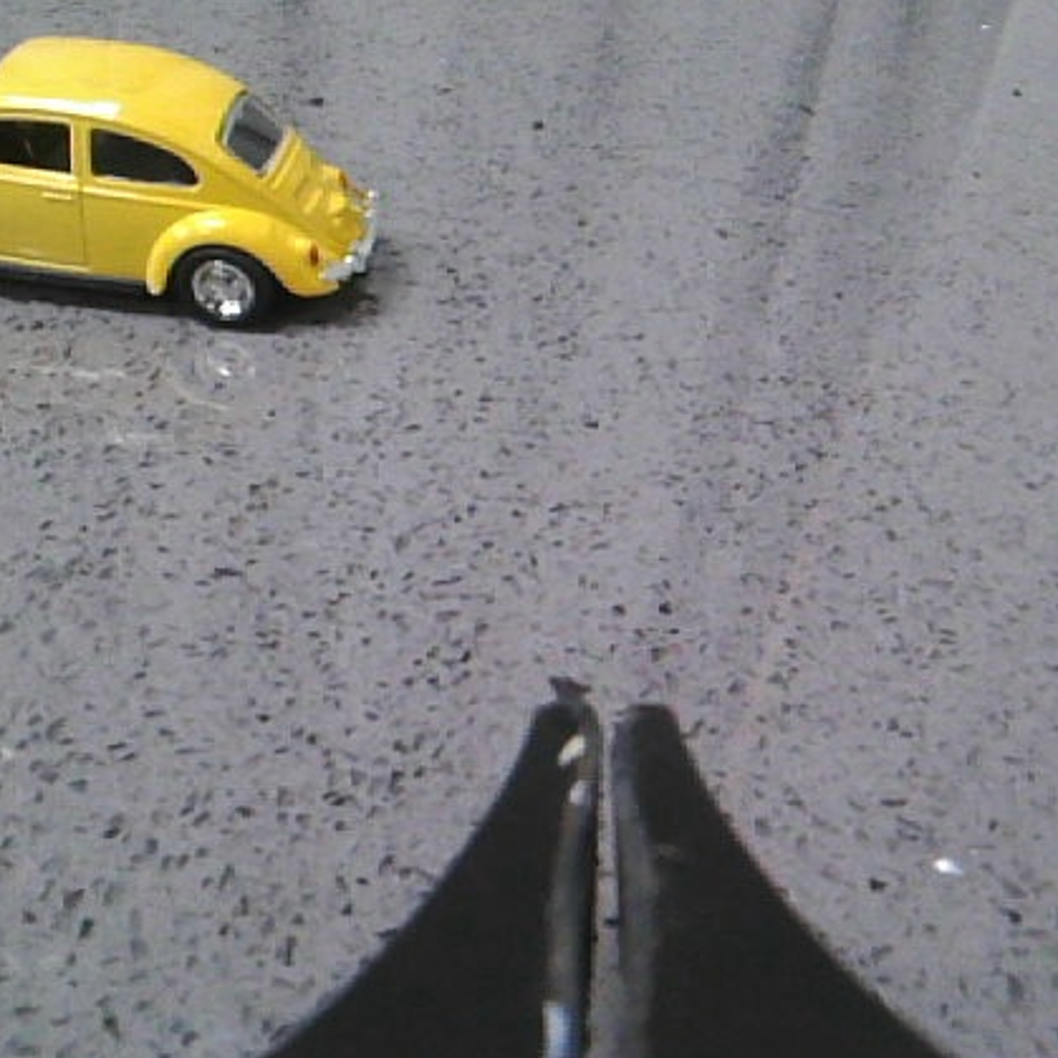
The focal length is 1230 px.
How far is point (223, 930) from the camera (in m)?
0.145
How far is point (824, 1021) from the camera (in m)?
0.067
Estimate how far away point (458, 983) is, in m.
0.070
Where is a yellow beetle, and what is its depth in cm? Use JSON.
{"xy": [77, 172], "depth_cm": 22.5}
